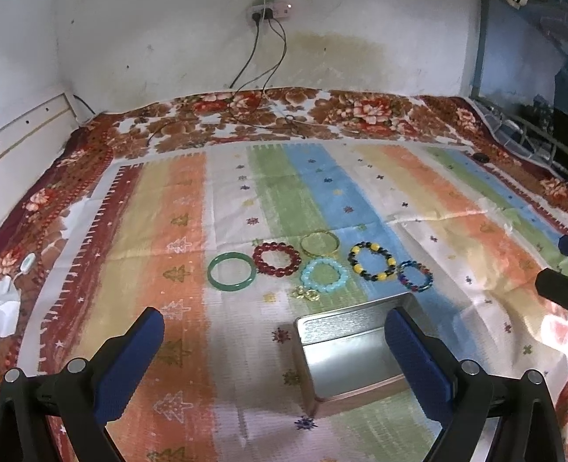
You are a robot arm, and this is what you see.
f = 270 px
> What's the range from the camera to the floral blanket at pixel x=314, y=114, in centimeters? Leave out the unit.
99.8
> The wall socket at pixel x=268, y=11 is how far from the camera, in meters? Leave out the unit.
0.807
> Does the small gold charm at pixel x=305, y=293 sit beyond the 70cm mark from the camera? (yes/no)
No
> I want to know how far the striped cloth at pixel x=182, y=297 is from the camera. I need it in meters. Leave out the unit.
0.349
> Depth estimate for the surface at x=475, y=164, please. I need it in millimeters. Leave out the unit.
803
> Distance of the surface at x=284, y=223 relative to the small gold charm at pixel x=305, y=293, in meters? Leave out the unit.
0.159
